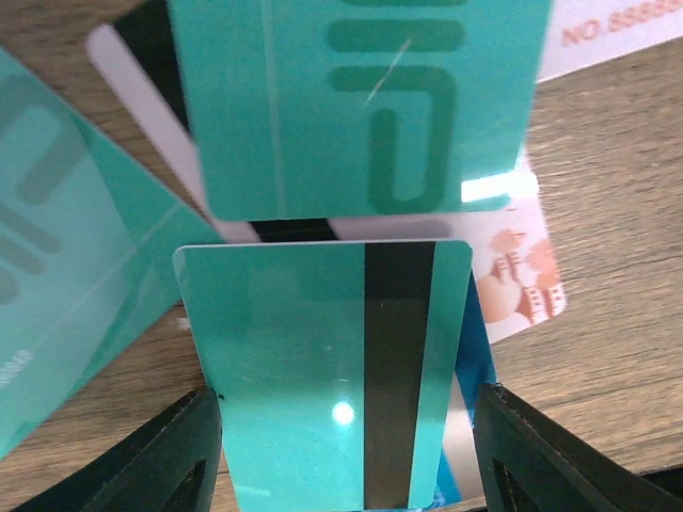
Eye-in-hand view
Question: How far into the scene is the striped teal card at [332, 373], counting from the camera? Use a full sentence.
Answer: Relative to the camera, the striped teal card at [332, 373] sits at a depth of 90 millimeters.

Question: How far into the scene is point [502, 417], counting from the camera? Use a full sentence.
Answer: Relative to the camera, point [502, 417] sits at a depth of 78 millimeters.

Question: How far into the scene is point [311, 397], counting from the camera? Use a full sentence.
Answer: Relative to the camera, point [311, 397] sits at a depth of 94 millimeters.

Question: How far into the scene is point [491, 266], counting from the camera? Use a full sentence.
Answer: Relative to the camera, point [491, 266] sits at a depth of 84 millimeters.

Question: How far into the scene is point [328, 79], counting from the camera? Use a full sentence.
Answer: Relative to the camera, point [328, 79] sits at a depth of 63 millimeters.

